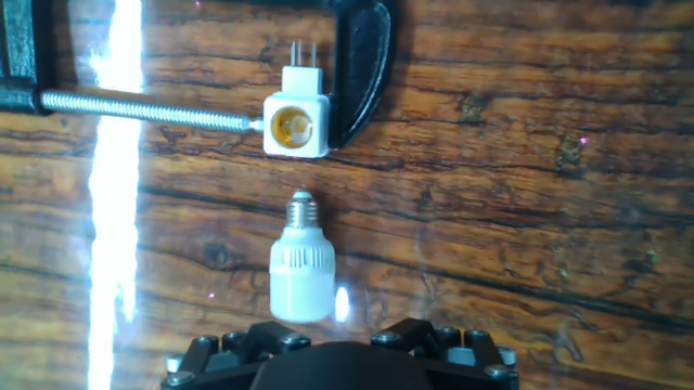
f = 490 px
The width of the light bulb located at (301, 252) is 4.7 cm.
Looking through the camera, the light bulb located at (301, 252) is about 35.4 cm away.
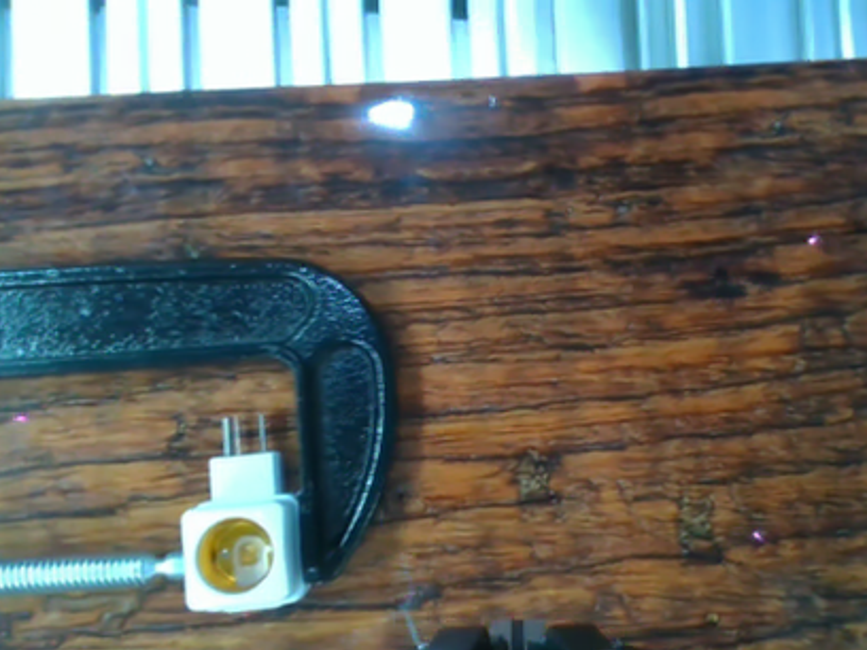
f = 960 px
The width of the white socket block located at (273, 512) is 4.2 cm.
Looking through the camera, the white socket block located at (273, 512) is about 37.8 cm away.
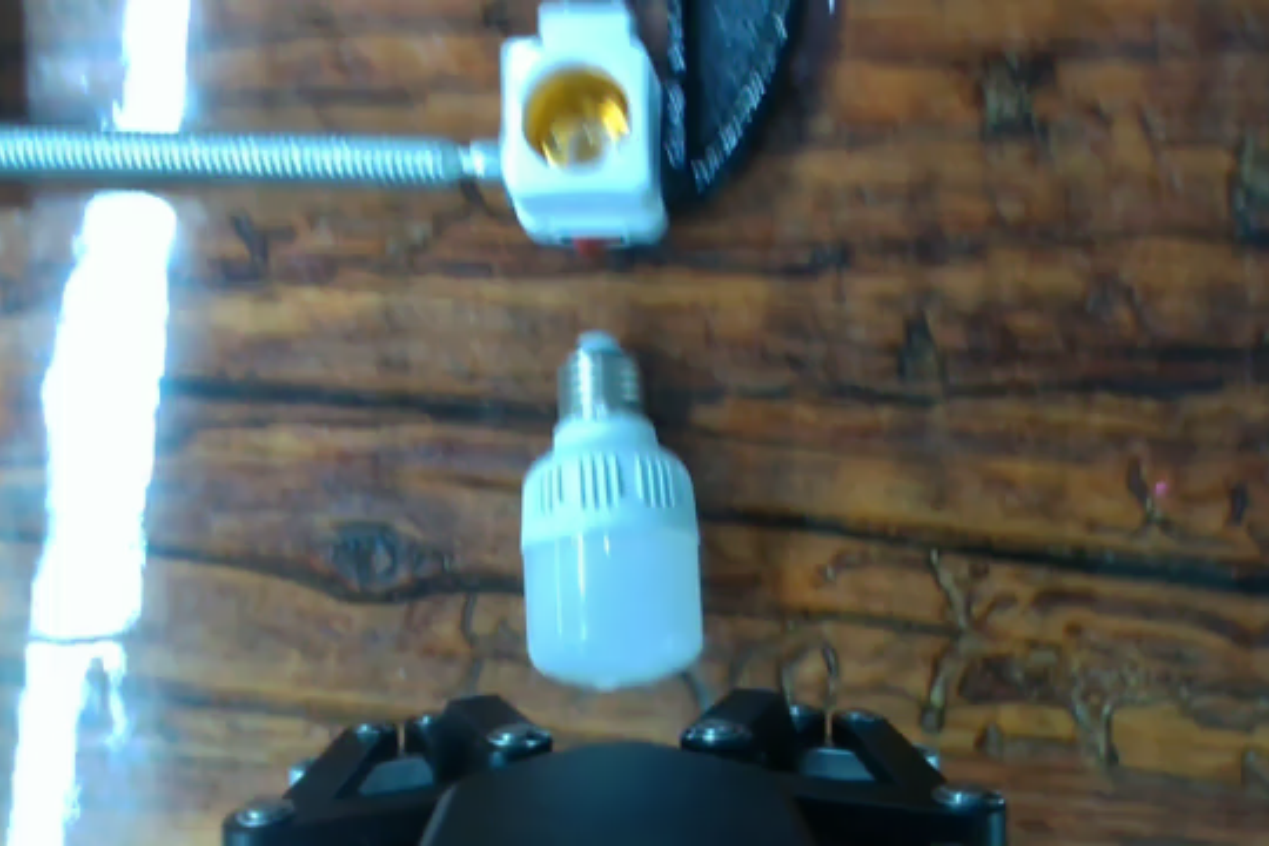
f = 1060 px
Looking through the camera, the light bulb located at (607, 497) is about 28.1 cm away.
